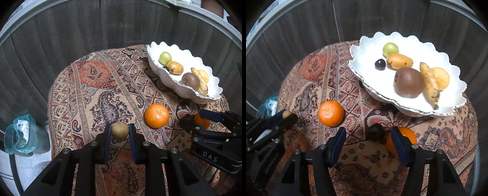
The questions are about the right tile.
<question>Can the hand, opened 2 inches, get around the dark cherry near column 380, row 64?</question>
<answer>Yes.</answer>
<question>Depth estimate for the dark fruit near column 375, row 133, please. I need it in inches.</question>
<answer>5 inches.</answer>
